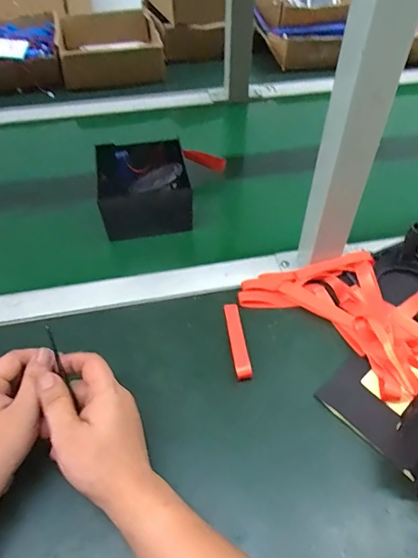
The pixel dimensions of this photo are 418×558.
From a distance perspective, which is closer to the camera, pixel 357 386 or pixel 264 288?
pixel 357 386

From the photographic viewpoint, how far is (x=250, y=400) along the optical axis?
0.419 m

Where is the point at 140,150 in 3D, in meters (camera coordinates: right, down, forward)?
(-0.094, -0.176, 0.584)

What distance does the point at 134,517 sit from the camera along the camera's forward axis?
1.004 ft

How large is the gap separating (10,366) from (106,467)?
12.7 cm

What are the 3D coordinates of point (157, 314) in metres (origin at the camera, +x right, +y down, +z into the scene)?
(-0.058, 0.040, 0.484)

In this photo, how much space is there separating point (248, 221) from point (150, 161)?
1.396 feet

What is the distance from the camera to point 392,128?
1013 mm

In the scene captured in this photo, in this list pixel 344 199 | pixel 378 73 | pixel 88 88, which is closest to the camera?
pixel 378 73

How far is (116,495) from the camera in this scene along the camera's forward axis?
311 millimetres

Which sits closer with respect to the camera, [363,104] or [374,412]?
[363,104]

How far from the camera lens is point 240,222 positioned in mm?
967

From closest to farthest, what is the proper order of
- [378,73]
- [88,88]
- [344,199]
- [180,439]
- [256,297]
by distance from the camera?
1. [378,73]
2. [180,439]
3. [344,199]
4. [256,297]
5. [88,88]

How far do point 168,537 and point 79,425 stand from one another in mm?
104

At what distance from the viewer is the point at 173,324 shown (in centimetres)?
47.5

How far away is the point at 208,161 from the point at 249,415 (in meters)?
0.378

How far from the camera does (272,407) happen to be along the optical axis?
414mm

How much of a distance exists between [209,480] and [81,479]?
0.116m

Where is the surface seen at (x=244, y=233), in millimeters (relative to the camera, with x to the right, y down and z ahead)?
(81, -104, 984)

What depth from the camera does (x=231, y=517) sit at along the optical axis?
357 mm

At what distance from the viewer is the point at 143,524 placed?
30.3 centimetres

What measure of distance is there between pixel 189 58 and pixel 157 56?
0.263ft

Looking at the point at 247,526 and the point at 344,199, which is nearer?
the point at 247,526
